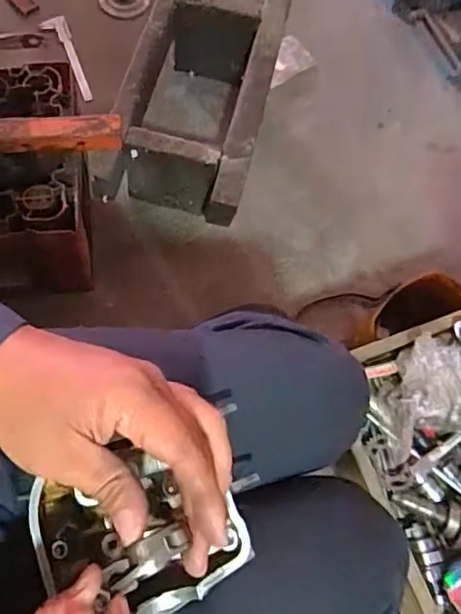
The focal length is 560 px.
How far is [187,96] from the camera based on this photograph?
1168mm

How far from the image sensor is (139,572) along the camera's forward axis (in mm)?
268

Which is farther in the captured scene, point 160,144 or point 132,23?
point 132,23

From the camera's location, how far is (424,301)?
0.995 metres

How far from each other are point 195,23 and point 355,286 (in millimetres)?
583

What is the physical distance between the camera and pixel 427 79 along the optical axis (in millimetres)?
1242

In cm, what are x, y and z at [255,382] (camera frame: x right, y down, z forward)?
(1.9, 6.1, 48.3)

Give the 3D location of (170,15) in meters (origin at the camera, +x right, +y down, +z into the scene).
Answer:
(-0.114, -0.558, 1.015)

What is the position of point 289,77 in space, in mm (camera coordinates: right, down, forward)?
(130, -519, 1235)

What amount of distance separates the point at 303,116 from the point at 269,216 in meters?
0.257

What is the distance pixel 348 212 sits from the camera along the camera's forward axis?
3.744ft

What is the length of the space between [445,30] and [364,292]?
2.226 feet

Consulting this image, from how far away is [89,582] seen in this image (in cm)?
26.6

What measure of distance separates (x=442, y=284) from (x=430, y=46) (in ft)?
2.043

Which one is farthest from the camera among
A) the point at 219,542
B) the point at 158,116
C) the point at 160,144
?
the point at 158,116

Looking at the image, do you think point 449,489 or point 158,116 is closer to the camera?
point 449,489

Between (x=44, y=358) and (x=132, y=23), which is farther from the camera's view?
(x=132, y=23)

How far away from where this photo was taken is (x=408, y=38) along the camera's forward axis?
4.108 feet

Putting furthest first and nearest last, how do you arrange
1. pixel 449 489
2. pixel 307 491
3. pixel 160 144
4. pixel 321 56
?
pixel 321 56 → pixel 160 144 → pixel 449 489 → pixel 307 491

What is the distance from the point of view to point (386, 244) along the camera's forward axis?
111.8 centimetres

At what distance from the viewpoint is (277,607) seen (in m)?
0.429

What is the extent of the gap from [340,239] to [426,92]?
40.9 cm

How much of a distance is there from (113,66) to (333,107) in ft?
1.728
